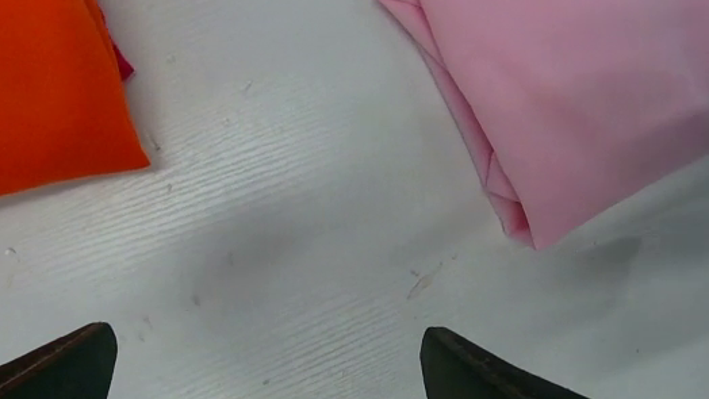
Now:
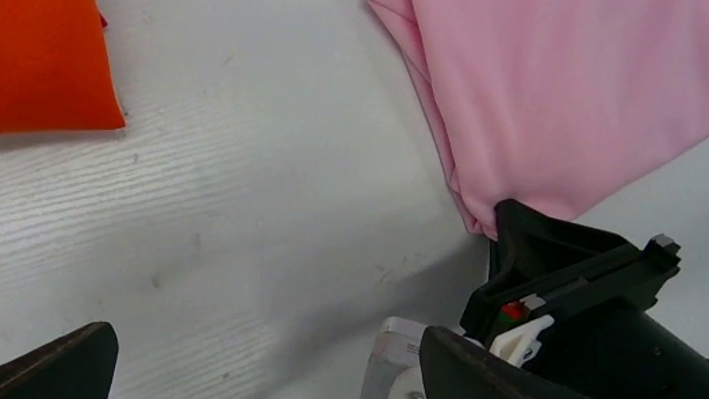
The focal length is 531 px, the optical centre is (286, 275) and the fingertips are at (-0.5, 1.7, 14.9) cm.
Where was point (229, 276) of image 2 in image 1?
[263, 290]
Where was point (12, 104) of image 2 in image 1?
[47, 161]
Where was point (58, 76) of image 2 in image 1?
[82, 132]
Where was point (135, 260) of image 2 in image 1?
[176, 280]
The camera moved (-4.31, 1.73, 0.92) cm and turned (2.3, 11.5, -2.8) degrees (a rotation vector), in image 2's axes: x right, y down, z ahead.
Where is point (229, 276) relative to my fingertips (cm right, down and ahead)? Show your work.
In image 1: (263, 290)
Lens distortion: small
Without the rotation = (263, 290) rotated by (-2.3, -11.5, 2.8) degrees = (152, 308)
Parallax in x = 152 - 229 = -77 px
Pixels from centre = 152 - 286 = -134 px
Depth = (focal length · move right - pixels from centre · move ahead) / parallax = (531 · (-4.31) - (-134) · 0.92) / (-77) = (-2288.61 - (-123.28)) / (-77) = -2165.33 / (-77) = 28.1 cm
Right of the camera = (x - centre x) · depth / focal length = (229 - 286) · 28.1 / 531 = -3.0 cm
Down from the camera = (y - centre y) · depth / focal length = (276 - 275) · 28.1 / 531 = 0.1 cm
From the fingertips = (right, down, depth) - fingertips = (-3.0, 0.1, 28.1) - (-0.5, 1.7, 14.9) = (-2.5, -1.6, 13.2) cm
Between the fingers? no
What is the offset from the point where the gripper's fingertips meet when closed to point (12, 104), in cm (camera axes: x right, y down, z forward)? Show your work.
In image 1: (47, 161)
Lens distortion: small
Without the rotation = (47, 161) rotated by (-2.3, -11.5, 2.8) degrees = (-87, 155)
Parallax in x = -87 - 12 = -99 px
Pixels from centre = -87 - 286 = -373 px
Depth = (focal length · move right - pixels from centre · move ahead) / parallax = (531 · (-4.31) - (-373) · 0.92) / (-99) = (-2288.61 - (-343.16)) / (-99) = -1945.45 / (-99) = 19.7 cm
Right of the camera = (x - centre x) · depth / focal length = (12 - 286) · 19.7 / 531 = -10.2 cm
Down from the camera = (y - centre y) · depth / focal length = (104 - 275) · 19.7 / 531 = -6.3 cm
From the fingertips = (right, down, depth) - fingertips = (-10.2, -6.3, 19.7) - (-0.5, 1.7, 14.9) = (-9.7, -8.0, 4.8) cm
Between the fingers? no
